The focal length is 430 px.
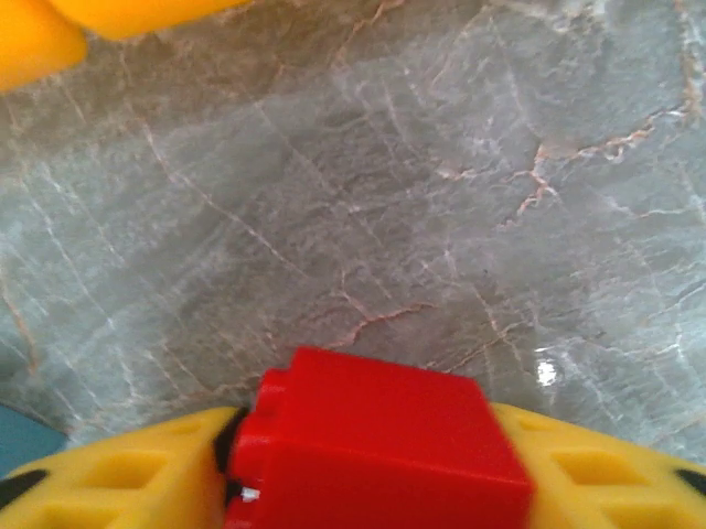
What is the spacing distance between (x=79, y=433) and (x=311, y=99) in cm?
8.6

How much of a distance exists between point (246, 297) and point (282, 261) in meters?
0.010

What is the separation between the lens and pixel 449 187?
0.082 metres

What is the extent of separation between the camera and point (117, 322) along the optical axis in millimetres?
87

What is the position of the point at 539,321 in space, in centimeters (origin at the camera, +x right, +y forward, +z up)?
(3.8, 8.8, -1.2)

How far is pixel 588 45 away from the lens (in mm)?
77

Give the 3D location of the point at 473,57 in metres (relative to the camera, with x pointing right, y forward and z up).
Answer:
(0.021, 0.077, 0.037)

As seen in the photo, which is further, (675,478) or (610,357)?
(610,357)

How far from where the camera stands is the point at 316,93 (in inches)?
3.09

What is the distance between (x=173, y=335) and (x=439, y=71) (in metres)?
0.073

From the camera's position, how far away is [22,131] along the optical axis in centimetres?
7.9

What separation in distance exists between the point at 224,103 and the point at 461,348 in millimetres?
67

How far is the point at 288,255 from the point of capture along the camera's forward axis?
8.5 centimetres

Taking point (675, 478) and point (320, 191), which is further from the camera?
point (320, 191)

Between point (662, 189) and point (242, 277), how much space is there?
8.4cm

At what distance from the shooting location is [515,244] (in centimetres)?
8.5

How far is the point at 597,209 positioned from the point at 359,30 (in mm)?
56

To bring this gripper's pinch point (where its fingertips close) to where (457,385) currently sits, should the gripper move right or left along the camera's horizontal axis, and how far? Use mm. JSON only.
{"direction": "right", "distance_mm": 19}

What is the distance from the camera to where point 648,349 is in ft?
0.295

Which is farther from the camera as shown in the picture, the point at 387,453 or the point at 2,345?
the point at 2,345

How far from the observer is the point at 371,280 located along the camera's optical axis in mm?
86

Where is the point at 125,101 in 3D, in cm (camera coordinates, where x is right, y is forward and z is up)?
(-4.3, 7.8, 2.9)

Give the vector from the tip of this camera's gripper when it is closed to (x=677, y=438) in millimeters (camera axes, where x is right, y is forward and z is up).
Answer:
(71, 1, -4)

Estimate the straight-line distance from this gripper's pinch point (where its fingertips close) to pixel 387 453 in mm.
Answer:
34
